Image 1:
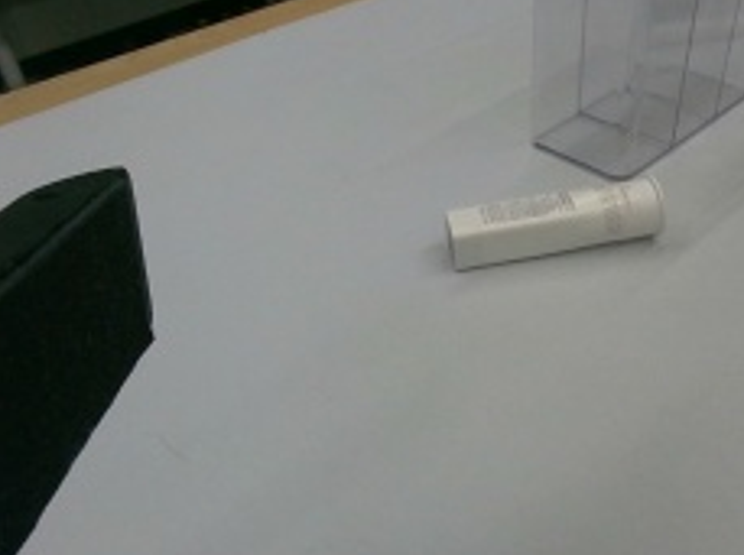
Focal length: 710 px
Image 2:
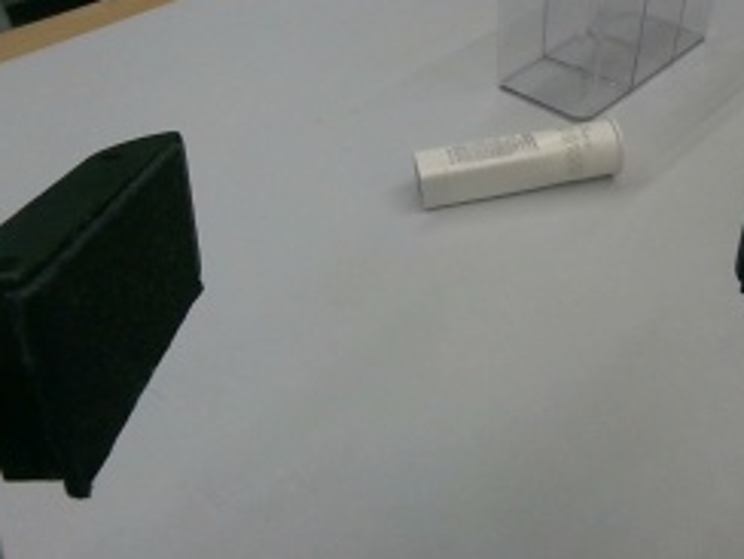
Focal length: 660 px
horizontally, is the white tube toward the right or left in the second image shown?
right

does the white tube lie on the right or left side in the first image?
right

